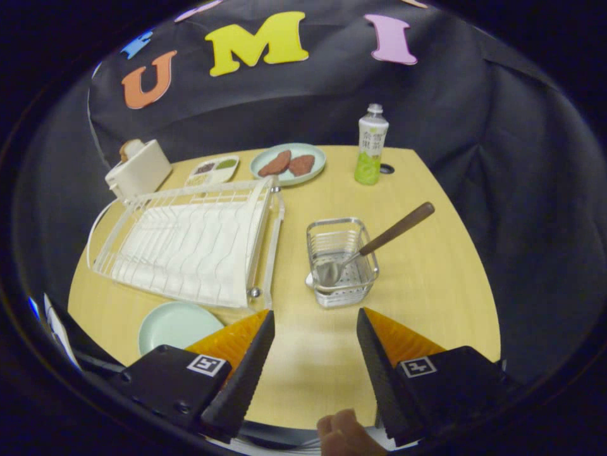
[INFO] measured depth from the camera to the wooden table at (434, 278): 27.5 cm
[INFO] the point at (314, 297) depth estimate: 27.3 cm
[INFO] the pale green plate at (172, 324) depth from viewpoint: 23.8 cm
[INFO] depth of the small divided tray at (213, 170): 56.0 cm
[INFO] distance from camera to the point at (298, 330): 23.8 cm
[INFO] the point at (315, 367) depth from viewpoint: 19.6 cm
